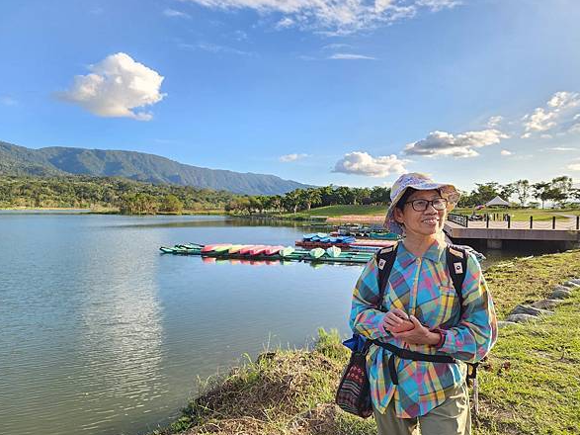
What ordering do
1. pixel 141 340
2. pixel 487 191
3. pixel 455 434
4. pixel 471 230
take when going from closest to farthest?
pixel 455 434, pixel 141 340, pixel 471 230, pixel 487 191

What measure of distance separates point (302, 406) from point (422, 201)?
10.3 feet

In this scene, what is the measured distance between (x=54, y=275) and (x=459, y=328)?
2074 centimetres

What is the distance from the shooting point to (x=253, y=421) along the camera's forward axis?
403cm

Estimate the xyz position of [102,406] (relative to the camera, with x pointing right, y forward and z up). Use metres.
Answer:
(-2.99, 6.44, -3.01)

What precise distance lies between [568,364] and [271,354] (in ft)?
13.2

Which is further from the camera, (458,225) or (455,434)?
(458,225)

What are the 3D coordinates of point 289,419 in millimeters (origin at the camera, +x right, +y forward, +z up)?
(-9, 3905, -1954)

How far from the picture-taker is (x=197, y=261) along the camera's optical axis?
80.8ft

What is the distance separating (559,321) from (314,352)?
3.55m

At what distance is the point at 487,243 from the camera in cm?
2205

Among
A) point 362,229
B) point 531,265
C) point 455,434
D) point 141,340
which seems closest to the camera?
point 455,434

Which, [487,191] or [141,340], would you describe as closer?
[141,340]

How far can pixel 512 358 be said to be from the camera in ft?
15.2

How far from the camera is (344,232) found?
40.2m

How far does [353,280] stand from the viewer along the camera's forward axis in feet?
61.5

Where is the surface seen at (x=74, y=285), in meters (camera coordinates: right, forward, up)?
(-8.87, 16.70, -2.79)

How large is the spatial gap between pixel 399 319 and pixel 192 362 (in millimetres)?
7319

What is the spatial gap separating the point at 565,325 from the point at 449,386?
493 cm

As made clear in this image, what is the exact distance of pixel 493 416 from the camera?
3448 mm

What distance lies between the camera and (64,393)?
6.93 m

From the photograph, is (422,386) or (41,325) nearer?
(422,386)

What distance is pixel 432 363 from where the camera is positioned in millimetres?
1838
